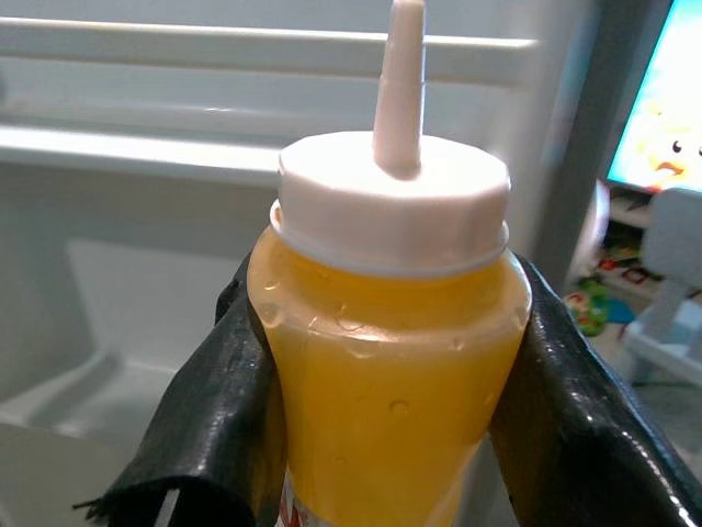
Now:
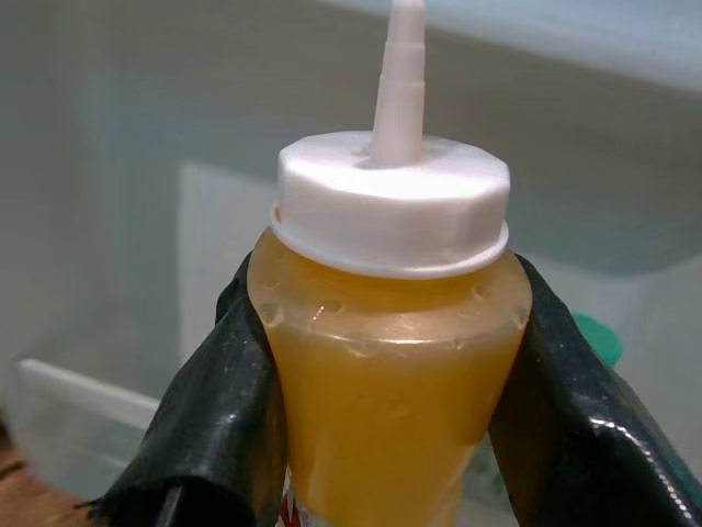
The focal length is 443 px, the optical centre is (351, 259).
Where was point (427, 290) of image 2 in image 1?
moved
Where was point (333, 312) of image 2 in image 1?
moved
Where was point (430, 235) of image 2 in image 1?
moved
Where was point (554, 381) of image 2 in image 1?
on the gripper
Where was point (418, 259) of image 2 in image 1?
moved
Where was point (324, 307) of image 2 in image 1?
moved
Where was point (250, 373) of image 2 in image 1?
on the gripper
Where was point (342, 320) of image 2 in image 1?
moved
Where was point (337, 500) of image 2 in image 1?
moved
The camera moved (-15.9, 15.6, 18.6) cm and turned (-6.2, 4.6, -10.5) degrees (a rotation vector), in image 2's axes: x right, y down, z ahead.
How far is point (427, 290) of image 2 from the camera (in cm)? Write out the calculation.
Match in image 1: it moved, so can't triangulate
Estimated depth ≈ 5.9 cm
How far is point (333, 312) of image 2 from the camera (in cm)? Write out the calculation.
Match in image 1: it moved, so can't triangulate
Estimated depth ≈ 5.8 cm
